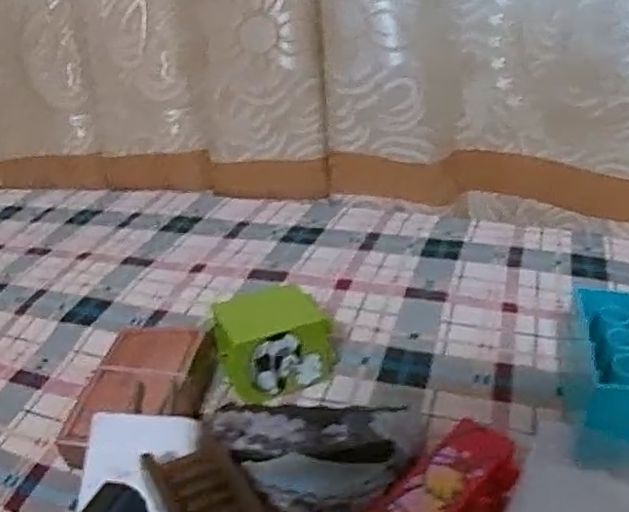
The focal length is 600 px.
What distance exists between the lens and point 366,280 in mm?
306

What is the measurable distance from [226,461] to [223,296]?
150mm

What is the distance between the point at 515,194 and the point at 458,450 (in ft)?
0.829

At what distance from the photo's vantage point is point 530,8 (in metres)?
0.321

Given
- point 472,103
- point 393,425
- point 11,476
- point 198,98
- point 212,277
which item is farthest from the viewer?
point 198,98

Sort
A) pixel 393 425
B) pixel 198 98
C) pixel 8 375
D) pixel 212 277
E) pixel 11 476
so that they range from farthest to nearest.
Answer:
pixel 198 98 > pixel 212 277 > pixel 8 375 > pixel 11 476 > pixel 393 425

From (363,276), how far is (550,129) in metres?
0.158

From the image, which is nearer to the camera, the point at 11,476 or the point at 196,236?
the point at 11,476

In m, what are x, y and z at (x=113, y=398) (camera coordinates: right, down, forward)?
(-0.078, 0.052, 0.213)

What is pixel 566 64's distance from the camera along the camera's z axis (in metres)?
0.325

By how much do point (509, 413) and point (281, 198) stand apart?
241 millimetres

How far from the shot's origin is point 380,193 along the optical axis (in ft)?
1.272

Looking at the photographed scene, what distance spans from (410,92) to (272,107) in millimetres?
92

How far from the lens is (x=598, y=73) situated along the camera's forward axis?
316 millimetres

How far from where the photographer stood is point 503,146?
1.208 ft

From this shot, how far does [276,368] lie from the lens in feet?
0.748

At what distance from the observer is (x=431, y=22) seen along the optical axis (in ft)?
1.080

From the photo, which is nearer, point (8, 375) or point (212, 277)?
point (8, 375)

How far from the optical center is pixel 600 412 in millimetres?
173

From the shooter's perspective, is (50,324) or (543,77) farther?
(543,77)

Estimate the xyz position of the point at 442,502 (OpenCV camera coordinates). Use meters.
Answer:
(0.033, 0.066, 0.147)

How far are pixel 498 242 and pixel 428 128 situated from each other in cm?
8.2

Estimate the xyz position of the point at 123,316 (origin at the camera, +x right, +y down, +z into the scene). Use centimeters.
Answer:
(-9.8, 2.9, 29.1)
